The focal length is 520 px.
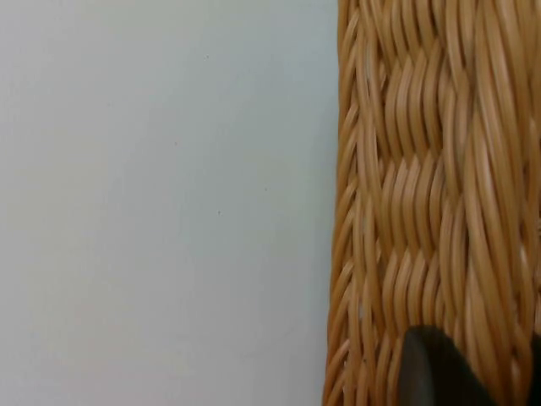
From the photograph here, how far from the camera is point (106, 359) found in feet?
0.76

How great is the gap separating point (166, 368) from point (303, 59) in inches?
7.27

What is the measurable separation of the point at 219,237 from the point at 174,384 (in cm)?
7.4

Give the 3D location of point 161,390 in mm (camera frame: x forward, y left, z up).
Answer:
(244, 52, -83)

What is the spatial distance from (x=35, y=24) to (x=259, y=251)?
5.85 inches

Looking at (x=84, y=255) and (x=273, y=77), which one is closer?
(x=84, y=255)

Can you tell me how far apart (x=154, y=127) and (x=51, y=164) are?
0.166 feet

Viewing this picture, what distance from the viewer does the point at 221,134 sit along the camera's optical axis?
270 millimetres

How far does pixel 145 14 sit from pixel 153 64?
0.02m

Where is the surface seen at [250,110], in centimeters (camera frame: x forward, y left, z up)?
(28.0, 1.2, 5.5)

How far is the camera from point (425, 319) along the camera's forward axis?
0.11 meters

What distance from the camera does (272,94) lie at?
0.945ft

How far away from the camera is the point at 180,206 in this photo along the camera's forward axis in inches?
10.05

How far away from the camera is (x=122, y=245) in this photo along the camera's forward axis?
0.783 feet

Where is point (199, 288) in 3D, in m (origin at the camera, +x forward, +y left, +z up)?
(0.258, 0.037, -0.038)

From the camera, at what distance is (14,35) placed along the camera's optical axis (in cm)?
22.2

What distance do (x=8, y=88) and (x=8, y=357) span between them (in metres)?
0.11

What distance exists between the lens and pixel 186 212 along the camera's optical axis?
25.7cm

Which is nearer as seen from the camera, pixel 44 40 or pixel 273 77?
pixel 44 40

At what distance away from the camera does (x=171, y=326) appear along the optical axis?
0.25 metres
